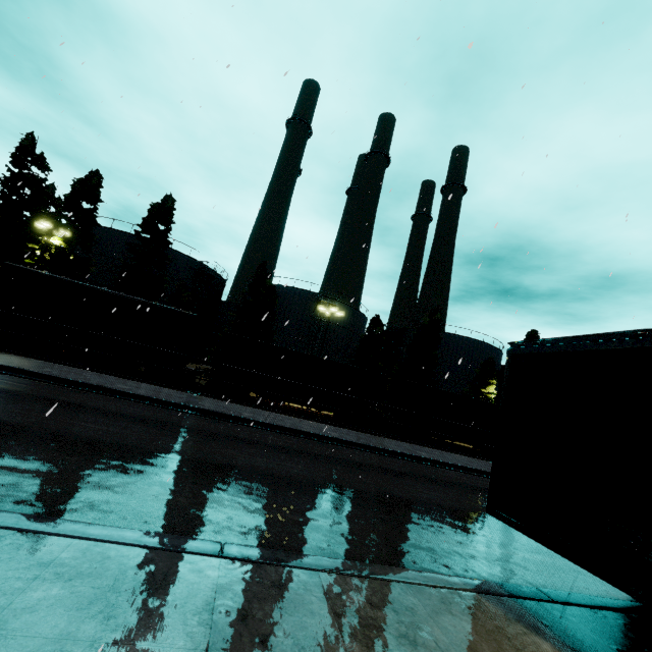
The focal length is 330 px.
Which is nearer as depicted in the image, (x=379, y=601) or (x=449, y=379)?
(x=379, y=601)

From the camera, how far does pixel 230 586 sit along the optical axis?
3.23m

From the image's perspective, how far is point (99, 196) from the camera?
29125 mm

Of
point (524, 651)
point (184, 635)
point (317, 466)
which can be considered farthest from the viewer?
point (317, 466)

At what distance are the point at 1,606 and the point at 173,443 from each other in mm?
6773

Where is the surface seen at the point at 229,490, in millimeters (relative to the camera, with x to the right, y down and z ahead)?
(-1913, 3269, 6477)

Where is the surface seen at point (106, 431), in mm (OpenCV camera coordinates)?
(-5672, 2724, 8422)

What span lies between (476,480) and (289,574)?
14569 millimetres

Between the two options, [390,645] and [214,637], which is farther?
[390,645]

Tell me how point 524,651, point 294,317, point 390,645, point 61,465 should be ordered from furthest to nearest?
point 294,317, point 61,465, point 524,651, point 390,645

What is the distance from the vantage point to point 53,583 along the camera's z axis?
272 centimetres

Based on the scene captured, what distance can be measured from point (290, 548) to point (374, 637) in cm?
206

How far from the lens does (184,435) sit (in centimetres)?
1005

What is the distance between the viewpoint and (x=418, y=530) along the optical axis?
6.87 metres

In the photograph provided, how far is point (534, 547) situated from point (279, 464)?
6585mm

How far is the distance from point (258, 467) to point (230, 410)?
8.58m

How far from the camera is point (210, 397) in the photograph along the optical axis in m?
20.9

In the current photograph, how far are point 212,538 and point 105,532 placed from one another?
147 cm

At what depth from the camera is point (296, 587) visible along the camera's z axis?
137 inches

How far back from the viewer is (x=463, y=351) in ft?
144

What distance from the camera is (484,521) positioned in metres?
8.80

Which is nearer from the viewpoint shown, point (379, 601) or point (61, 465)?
point (379, 601)

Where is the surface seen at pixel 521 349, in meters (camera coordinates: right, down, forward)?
(3.30, 0.40, 5.51)
